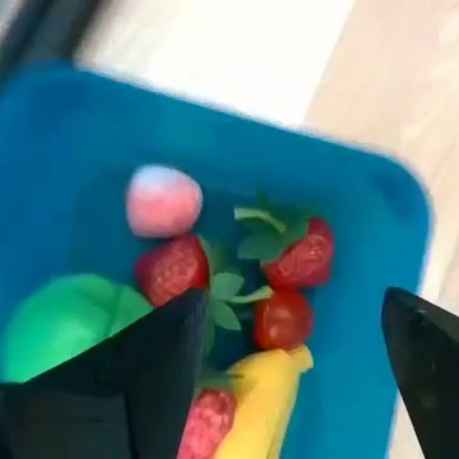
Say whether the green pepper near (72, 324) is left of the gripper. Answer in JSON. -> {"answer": true}
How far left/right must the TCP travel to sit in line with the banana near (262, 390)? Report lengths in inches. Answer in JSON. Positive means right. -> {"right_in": -0.4}
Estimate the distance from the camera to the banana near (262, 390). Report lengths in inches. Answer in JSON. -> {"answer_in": 5.5}
